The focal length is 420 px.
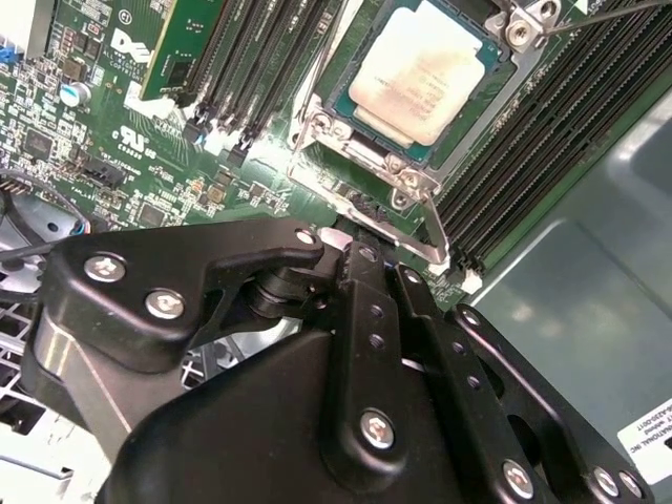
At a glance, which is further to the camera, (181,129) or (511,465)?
(181,129)

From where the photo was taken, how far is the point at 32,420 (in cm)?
19.0

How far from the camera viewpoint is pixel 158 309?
68 millimetres

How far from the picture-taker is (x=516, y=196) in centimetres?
19.4

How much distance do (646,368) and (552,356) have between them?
3.5cm

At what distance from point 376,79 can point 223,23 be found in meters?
0.063

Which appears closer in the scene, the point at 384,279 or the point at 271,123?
the point at 384,279

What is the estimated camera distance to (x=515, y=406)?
0.328 feet

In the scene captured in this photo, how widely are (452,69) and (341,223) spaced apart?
74 mm

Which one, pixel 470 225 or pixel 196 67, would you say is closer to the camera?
pixel 196 67

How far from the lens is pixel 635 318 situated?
0.452ft

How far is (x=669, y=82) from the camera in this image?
167mm

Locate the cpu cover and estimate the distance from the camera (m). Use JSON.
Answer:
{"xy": [462, 130], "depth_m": 0.179}

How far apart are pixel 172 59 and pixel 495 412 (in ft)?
0.490

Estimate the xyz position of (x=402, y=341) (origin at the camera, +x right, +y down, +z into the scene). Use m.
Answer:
(0.018, 0.024, 0.107)

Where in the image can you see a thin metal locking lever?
(436, 232)

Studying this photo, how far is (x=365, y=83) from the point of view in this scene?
165 mm

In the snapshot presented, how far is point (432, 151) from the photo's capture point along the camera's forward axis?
183 millimetres

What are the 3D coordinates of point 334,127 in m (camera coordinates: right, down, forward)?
(0.000, -0.052, 0.177)
